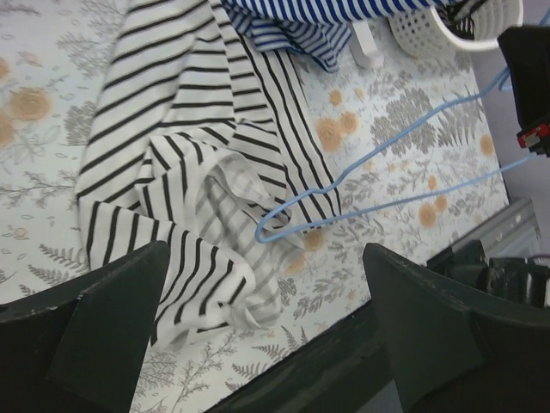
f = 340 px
Compute the distance between the fingertips and the broad-striped garment located at <260, 17>. It's 33.6 centimeters.
Lateral shift needed to align the end effector with the black-and-white striped garment located at <201, 144>? Looks like 6.5 centimeters to the left.
What is the distance between the camera and the black-and-white striped garment located at <201, 144>? I'd say 32.9 centimeters.
